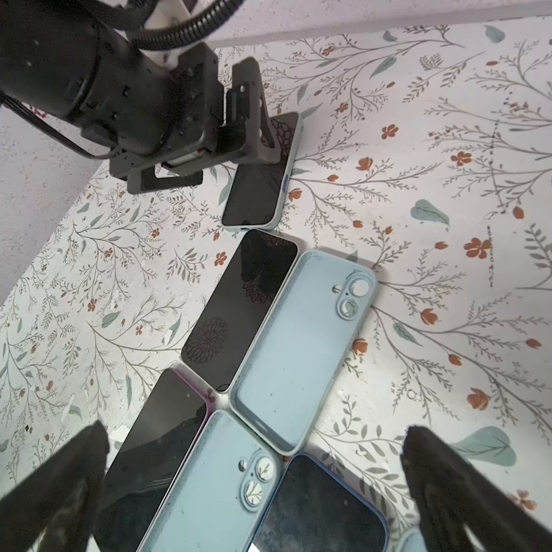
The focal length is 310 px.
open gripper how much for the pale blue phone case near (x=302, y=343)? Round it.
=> It's about 8 cm across.
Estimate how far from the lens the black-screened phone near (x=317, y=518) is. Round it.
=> I'd estimate 20 cm.
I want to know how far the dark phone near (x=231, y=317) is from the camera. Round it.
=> Approximately 30 cm.
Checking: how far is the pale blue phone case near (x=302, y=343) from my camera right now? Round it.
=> Close to 26 cm.
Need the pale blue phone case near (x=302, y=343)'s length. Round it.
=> 15 cm, roughly.
